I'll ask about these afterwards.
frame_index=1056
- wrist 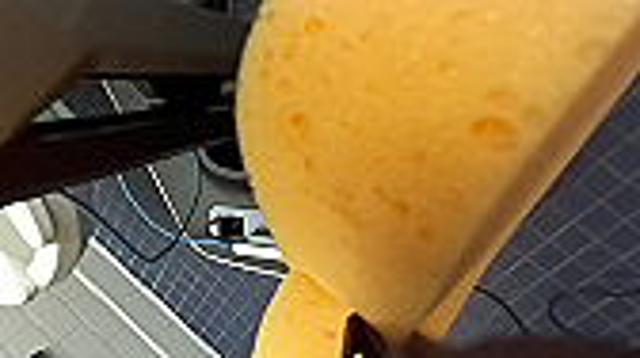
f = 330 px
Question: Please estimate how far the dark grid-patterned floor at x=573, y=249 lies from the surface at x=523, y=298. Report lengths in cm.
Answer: 14.5

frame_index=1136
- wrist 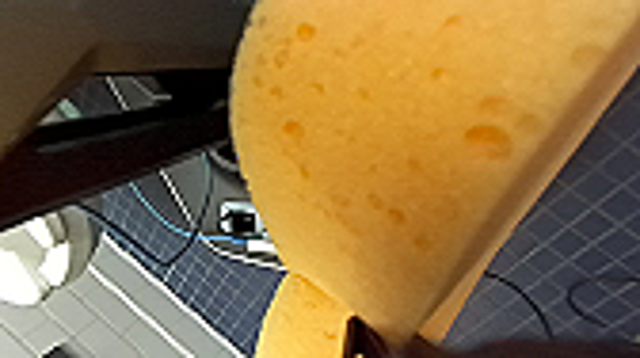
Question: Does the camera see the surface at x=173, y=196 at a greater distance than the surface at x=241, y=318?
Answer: No.

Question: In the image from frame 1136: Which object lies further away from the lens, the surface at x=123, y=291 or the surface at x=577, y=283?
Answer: surface at x=123, y=291

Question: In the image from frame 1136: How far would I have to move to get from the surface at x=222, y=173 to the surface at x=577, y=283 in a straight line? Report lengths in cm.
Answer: 72.4

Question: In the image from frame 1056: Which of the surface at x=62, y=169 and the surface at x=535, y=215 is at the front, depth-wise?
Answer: surface at x=62, y=169

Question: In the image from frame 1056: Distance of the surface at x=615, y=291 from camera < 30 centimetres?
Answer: No.

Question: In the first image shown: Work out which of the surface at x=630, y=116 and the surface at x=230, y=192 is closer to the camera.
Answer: surface at x=230, y=192

